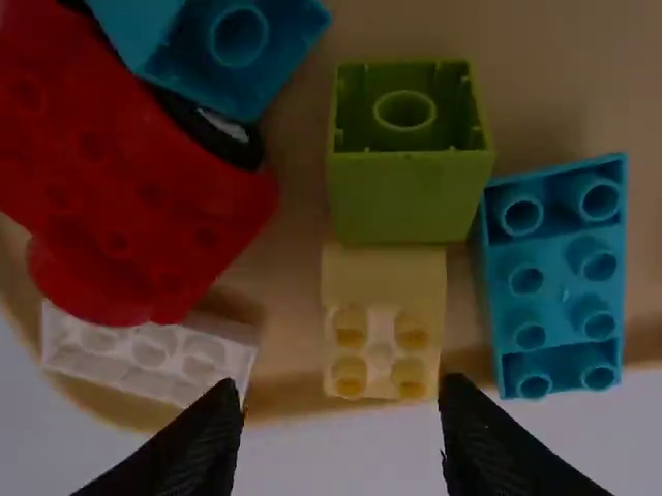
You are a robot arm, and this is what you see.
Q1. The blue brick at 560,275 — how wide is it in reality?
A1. Best guess: 33 mm.

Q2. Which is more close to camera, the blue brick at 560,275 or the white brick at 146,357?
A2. The blue brick is in front.

